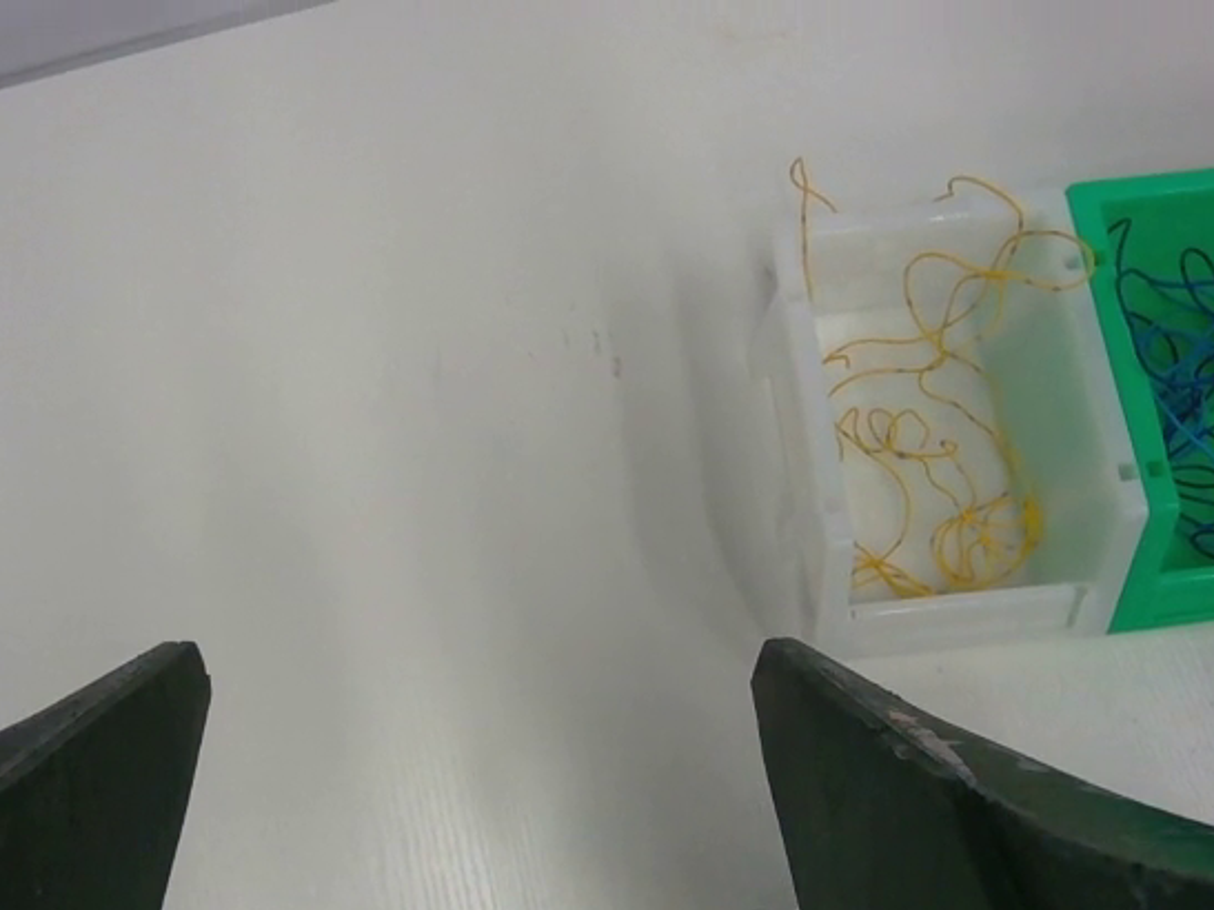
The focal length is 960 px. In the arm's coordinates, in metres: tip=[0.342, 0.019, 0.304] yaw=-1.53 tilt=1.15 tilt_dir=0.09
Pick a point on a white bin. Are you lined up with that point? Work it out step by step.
White bin: pixel (1046, 387)
Where the gripper would land, going straight down: (553, 745)
Error right in the image ≈ 0.212 m
Error up in the image ≈ 0.141 m
Image right, in the arm's axes = (cos(yaw), sin(yaw)) = (cos(-1.53), sin(-1.53)) = (0.041, -0.999)
Image up, in the arm's axes = (-sin(yaw), cos(yaw)) = (0.999, 0.041)
Move = error right * image right + error up * image up = 0.212 * (0.041, -0.999) + 0.141 * (0.999, 0.041) = (0.150, -0.206) m
Goal = tip + move = (0.342, 0.019) + (0.150, -0.206) = (0.492, -0.187) m
Length of the move = sqrt(0.150^2 + (-0.206)^2) = 0.255 m
Lined up (within 0.02 m)? 0.255 >= 0.02, so no
